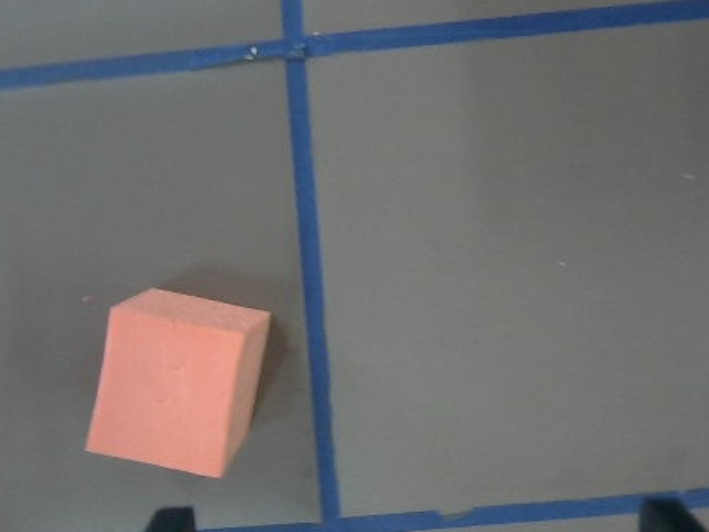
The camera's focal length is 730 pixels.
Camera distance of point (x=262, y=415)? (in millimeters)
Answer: 363 mm
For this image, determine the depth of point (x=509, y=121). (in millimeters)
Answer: 345 mm
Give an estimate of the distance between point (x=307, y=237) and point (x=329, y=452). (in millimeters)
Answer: 108 mm
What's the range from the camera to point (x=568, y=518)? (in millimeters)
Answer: 364 mm
